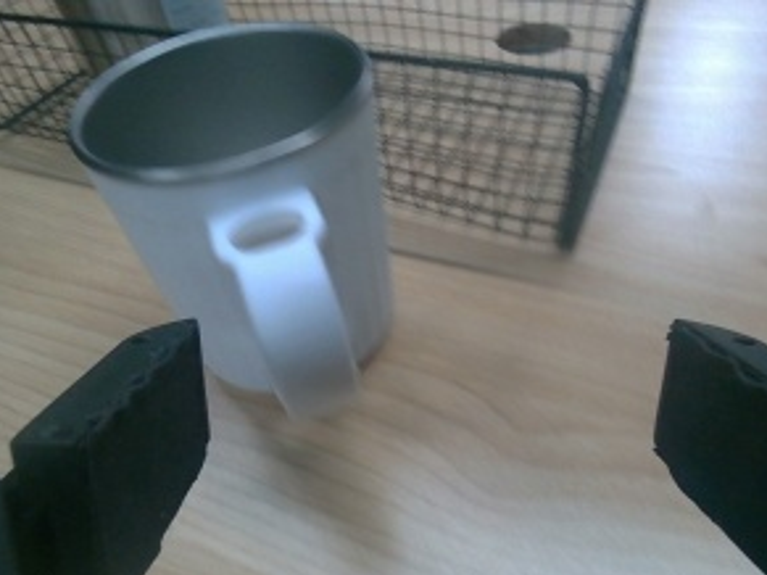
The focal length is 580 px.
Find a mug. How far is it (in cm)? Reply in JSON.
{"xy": [225, 135], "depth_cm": 21.4}
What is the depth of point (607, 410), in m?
0.195
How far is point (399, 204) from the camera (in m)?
0.280
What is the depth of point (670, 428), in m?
0.090
